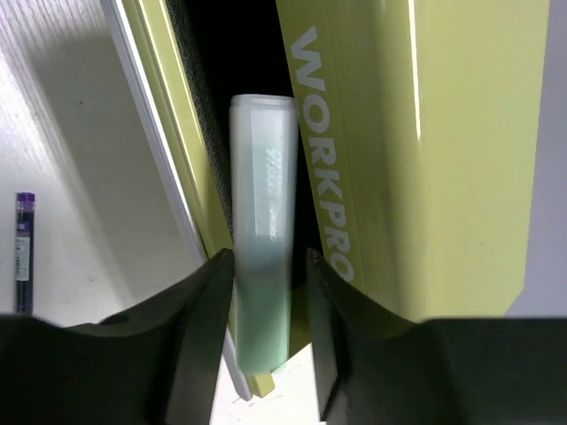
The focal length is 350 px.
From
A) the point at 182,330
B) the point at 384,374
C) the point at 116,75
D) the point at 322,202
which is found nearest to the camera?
the point at 384,374

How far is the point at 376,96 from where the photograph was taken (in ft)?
0.432

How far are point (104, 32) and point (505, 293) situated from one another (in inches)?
12.88

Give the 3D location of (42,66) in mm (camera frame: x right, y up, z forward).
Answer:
(-153, 96, 218)

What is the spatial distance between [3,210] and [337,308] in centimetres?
23.7

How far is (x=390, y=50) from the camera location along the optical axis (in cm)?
12.2

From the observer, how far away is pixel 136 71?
0.424ft

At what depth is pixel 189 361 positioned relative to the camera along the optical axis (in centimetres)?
8.0

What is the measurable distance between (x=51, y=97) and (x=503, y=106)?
269mm

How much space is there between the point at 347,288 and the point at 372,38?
3.47 inches

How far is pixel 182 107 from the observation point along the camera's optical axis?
137mm

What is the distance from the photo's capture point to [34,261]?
0.236m

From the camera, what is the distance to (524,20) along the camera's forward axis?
169 millimetres

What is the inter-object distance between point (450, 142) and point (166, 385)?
0.142 meters

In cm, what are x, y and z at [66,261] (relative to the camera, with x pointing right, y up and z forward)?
(-15.7, -3.2, 24.8)

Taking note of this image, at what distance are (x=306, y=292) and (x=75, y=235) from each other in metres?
0.176

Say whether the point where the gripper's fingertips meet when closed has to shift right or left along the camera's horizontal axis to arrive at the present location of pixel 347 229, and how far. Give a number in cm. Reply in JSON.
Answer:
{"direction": "right", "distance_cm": 3.9}

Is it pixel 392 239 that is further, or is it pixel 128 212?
pixel 128 212

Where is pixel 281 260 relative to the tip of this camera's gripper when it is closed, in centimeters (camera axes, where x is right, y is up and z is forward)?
(0.5, -0.2, 0.1)

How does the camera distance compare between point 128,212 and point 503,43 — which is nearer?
point 503,43

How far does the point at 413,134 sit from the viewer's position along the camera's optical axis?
0.135 meters

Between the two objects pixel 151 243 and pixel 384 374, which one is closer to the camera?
pixel 384 374

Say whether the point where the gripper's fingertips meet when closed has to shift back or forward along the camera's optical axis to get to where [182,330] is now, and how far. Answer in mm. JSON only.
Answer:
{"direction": "back", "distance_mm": 75}

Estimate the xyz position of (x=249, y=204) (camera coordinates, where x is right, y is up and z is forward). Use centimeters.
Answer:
(-1.4, 0.6, 14.0)

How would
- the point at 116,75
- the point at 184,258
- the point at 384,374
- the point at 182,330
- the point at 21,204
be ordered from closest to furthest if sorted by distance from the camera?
the point at 384,374 → the point at 182,330 → the point at 21,204 → the point at 116,75 → the point at 184,258

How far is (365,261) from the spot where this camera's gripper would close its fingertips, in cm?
5.5

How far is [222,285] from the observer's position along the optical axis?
0.121m
